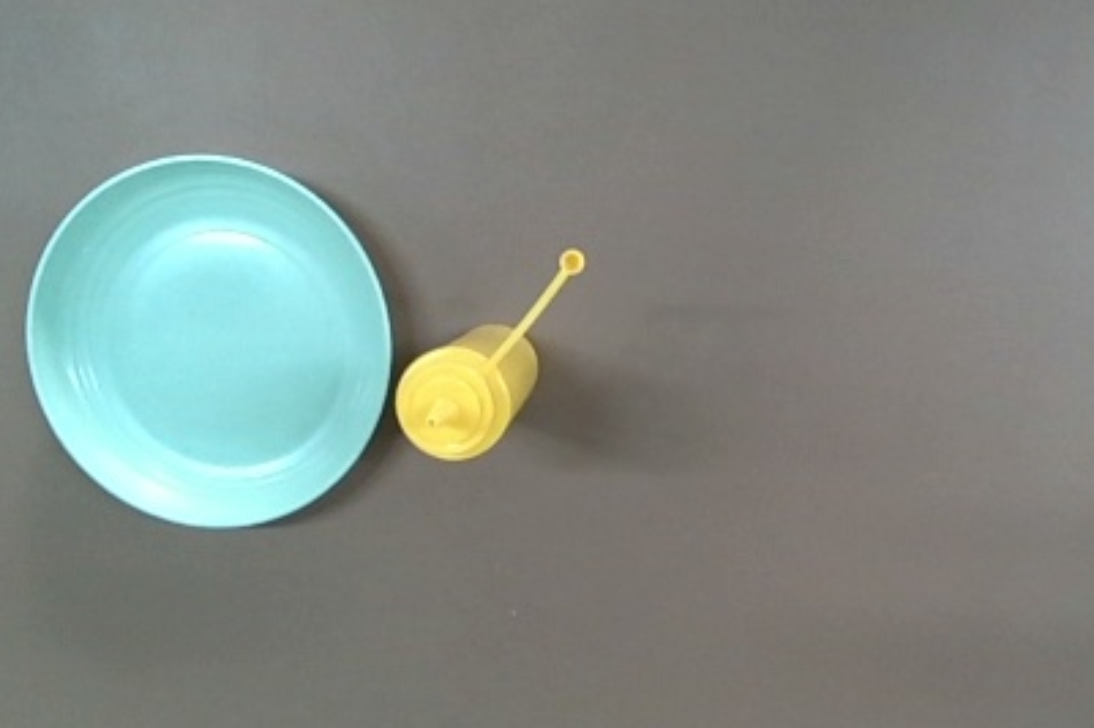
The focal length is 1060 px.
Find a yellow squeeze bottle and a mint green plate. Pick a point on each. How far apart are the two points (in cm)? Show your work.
Yellow squeeze bottle: pixel (465, 391), depth ~ 42.8 cm
Mint green plate: pixel (208, 314), depth ~ 57.8 cm
Offset across the image ~ 16.6 cm
Depth offset = 57.8 - 42.8 = 15.0 cm
Distance = sqrt(offset across the image**2 + depth offset**2) = sqrt(16.6**2 + 15.0**2) = 22.4 cm
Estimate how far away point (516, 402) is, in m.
0.475
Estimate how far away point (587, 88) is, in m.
0.558
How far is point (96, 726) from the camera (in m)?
0.618
